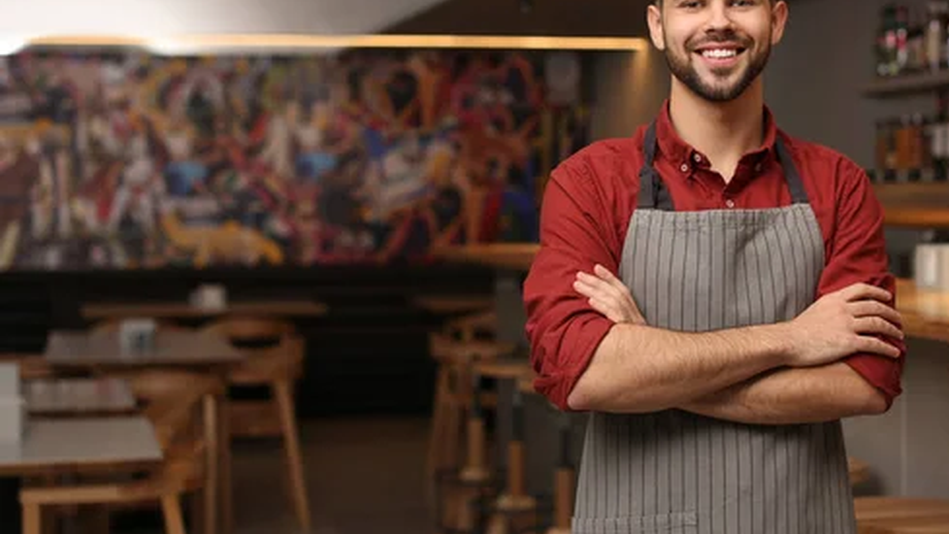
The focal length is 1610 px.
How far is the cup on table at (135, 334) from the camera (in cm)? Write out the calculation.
Opposite edges: (117, 332), (156, 332)
Physical size ≈ 16.8 cm
Size in the image = 156 - 117 = 39 px
Depth = focal length × physical size / size in the image = 1610 × 16.8 / 39 = 693.5 cm
